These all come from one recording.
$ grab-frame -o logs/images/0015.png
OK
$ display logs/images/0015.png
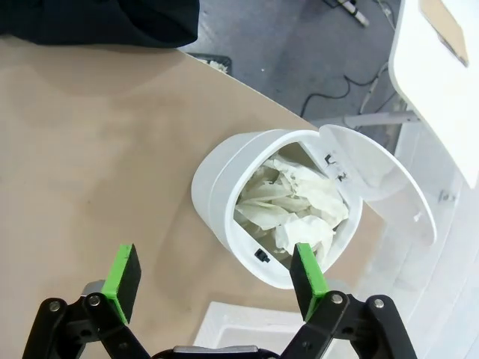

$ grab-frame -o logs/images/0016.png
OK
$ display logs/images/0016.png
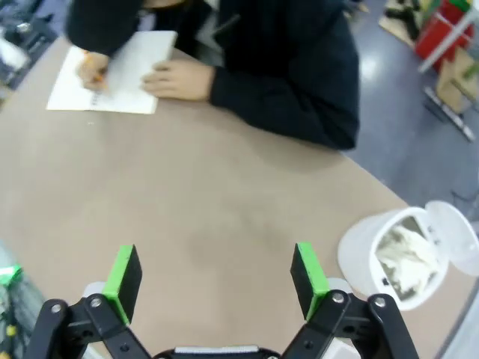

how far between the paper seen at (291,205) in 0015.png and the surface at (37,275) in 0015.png The distance is about 31.9 centimetres.
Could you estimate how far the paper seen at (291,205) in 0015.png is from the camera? 24.3 centimetres, roughly.
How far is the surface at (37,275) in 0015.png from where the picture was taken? It's roughly 26.4 centimetres from the lens.
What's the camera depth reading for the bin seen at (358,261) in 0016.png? It's about 35.3 centimetres away.
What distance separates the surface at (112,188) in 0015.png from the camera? It's about 29.0 centimetres away.
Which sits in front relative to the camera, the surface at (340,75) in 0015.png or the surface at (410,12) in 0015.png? Going with the surface at (410,12) in 0015.png.
